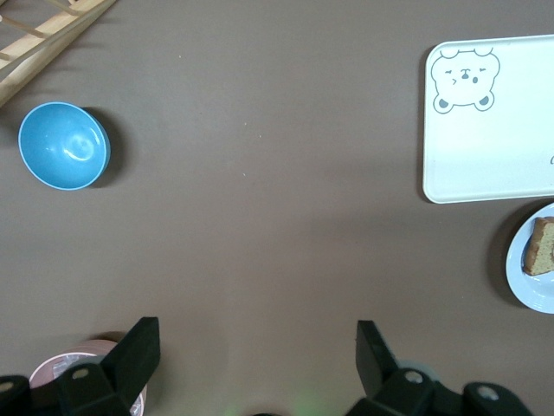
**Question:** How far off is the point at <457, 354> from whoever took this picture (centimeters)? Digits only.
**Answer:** 67.1

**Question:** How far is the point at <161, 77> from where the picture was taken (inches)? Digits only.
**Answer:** 21.5

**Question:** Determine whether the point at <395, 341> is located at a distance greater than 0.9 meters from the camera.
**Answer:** No.

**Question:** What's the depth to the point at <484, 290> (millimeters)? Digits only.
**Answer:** 643

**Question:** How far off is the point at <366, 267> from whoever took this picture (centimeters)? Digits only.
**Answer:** 62.6

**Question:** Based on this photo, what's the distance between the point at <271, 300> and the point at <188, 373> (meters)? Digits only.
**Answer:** 0.231

